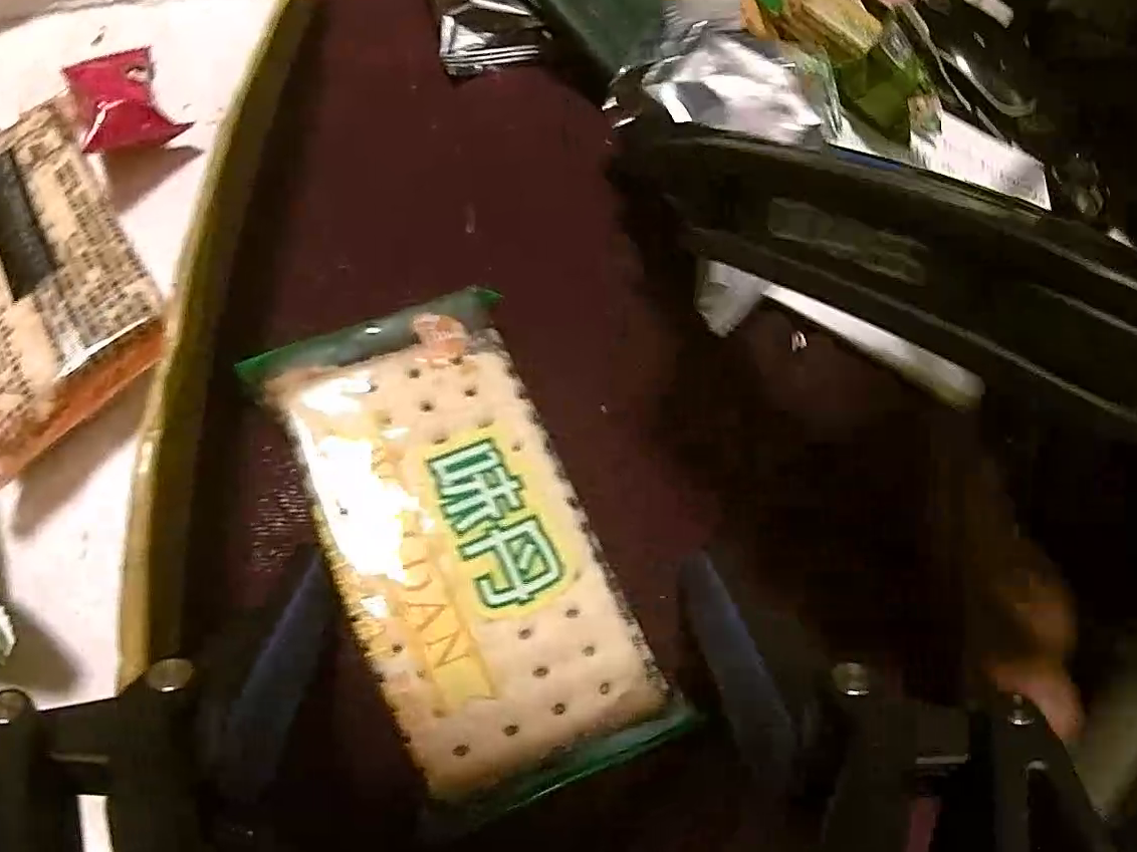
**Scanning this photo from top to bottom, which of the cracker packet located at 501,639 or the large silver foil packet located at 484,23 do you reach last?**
the cracker packet

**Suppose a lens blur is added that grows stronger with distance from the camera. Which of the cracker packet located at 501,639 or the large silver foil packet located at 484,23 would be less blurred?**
the cracker packet

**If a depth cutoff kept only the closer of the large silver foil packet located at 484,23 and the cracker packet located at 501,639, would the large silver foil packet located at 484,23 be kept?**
no

